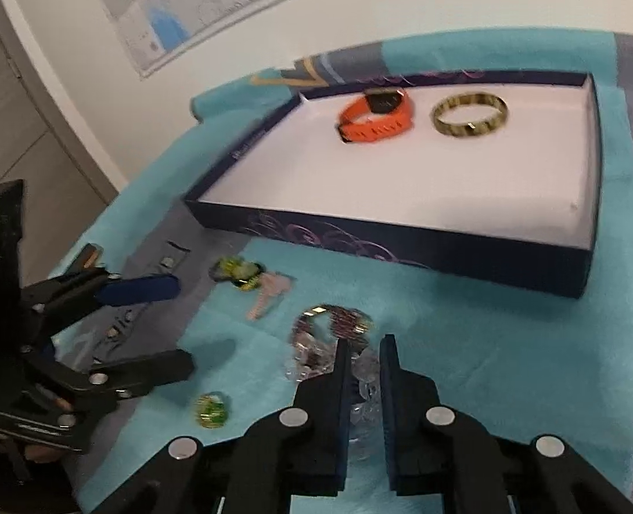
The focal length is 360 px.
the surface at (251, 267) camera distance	0.23 metres
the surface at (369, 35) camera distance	0.37 metres
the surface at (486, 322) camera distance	0.14 metres
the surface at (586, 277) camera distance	0.11 metres
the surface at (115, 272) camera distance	0.34 metres
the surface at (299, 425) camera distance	0.08 metres
